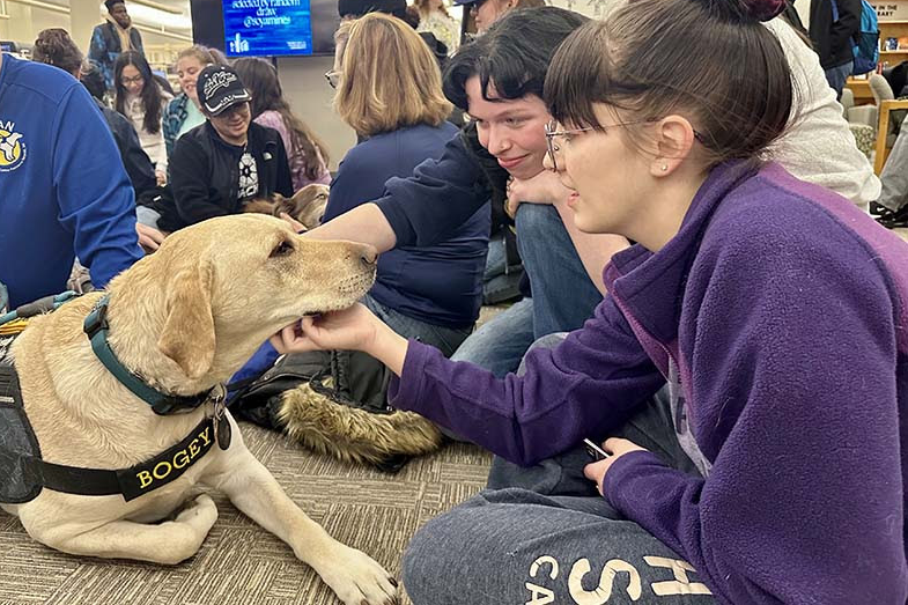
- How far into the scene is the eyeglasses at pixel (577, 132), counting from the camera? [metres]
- 1.159 metres
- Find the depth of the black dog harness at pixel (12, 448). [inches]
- 58.3 inches
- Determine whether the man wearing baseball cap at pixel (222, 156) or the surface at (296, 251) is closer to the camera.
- the surface at (296, 251)
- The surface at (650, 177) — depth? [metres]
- 1.122 metres
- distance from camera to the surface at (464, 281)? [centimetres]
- 212.9 centimetres
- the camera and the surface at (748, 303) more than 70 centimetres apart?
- yes
